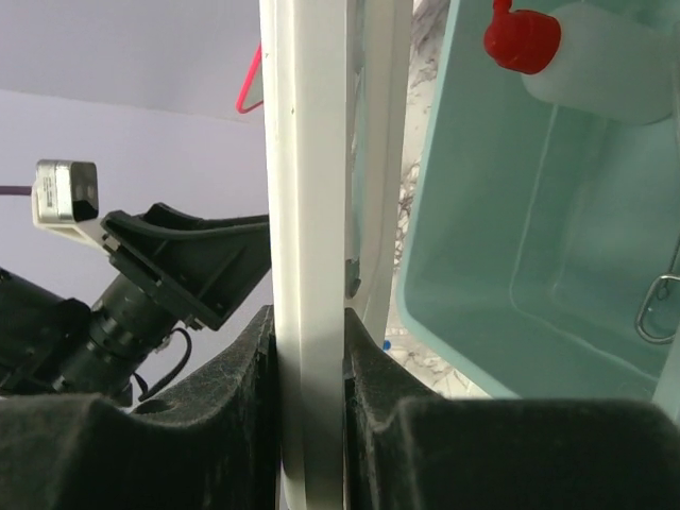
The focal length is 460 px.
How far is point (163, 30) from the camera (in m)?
0.767
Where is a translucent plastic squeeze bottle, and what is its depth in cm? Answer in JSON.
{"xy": [587, 55], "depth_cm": 26.1}
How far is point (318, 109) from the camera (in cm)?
8.6
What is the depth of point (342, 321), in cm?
9.7
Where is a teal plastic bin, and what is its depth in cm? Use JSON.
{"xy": [549, 213], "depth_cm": 38.4}
